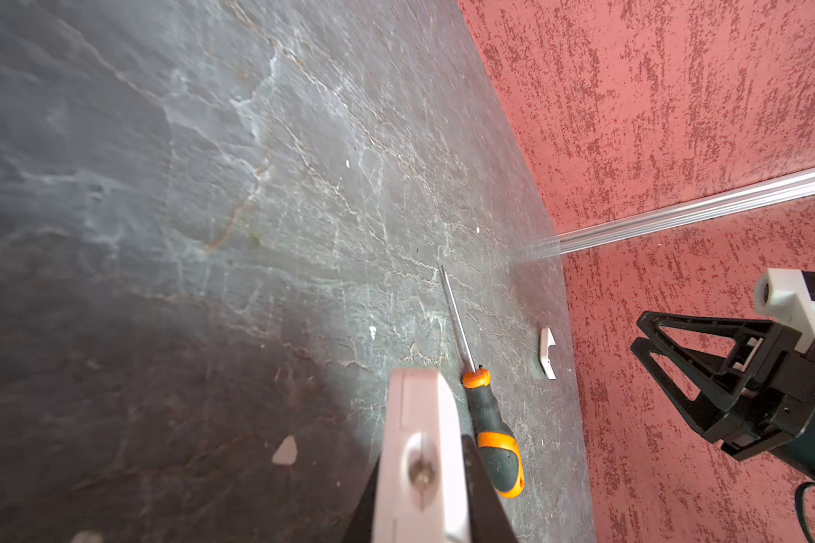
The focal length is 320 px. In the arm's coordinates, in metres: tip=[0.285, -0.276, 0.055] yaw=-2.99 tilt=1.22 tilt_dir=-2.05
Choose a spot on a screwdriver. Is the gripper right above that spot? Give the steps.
Screwdriver: pixel (499, 450)
Going straight down, the gripper lands at: (314, 450)
Error right in the picture ≈ 0.136 m
Error up in the picture ≈ -0.010 m
Picture right, in the arm's axes = (cos(yaw), sin(yaw)) = (cos(-2.99), sin(-2.99)) = (-0.989, -0.151)
Picture up, in the arm's axes = (-sin(yaw), cos(yaw)) = (0.151, -0.989)
Move = error right · picture right + error up · picture up = 0.136 · (-0.989, -0.151) + (-0.010) · (0.151, -0.989) = (-0.136, -0.011) m
Goal = tip + move = (0.285, -0.276) + (-0.136, -0.011) = (0.149, -0.287) m
Length of the move = √((-0.136)² + (-0.011)²) = 0.136 m
Lined up (within 0.02 m)? 0.136 ≥ 0.02, so no
